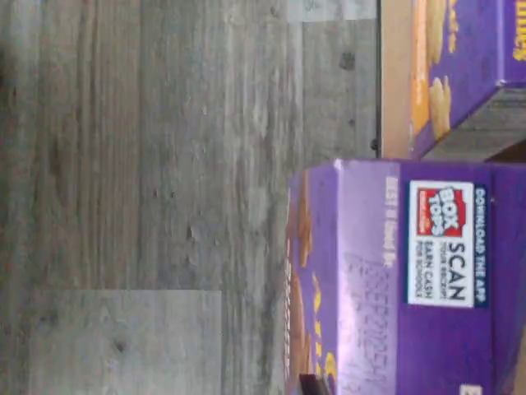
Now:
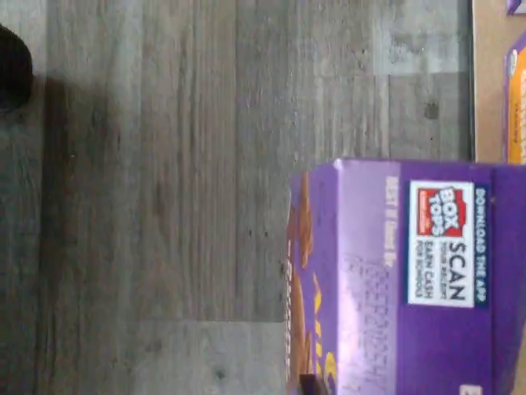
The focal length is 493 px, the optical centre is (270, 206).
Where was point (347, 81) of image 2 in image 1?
[259, 29]
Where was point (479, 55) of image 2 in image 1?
out of view
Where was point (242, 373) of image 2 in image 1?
[144, 344]
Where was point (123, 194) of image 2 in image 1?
[18, 152]
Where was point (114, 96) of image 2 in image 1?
[11, 47]
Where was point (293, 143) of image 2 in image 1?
[202, 96]
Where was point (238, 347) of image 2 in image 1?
[140, 317]
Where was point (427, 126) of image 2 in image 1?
[343, 77]
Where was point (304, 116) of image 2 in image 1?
[213, 67]
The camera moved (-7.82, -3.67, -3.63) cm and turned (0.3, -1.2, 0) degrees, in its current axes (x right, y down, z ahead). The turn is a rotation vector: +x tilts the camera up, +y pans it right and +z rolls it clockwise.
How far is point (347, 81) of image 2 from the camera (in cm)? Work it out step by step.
Same point in image 1: (259, 29)
Lens distortion: small
With the camera's turn undone = (259, 29) rotated by (-0.3, 1.2, 0) degrees = (269, 32)
Disparity in x = 269 - 347 = -78 px
Pixels from centre = 269 - 270 = -1 px
Depth = (focal length * move right - pixels from centre * move ahead) / disparity = (493 * (-7.82) - (-1) * (-3.63)) / (-78) = (-3855.26 - 3.63) / (-78) = -3858.89 / (-78) = 49.5 cm
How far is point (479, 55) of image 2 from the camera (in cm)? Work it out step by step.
Same point in image 1: out of view, so can't triangulate
Depth by eye: about 42.2 cm
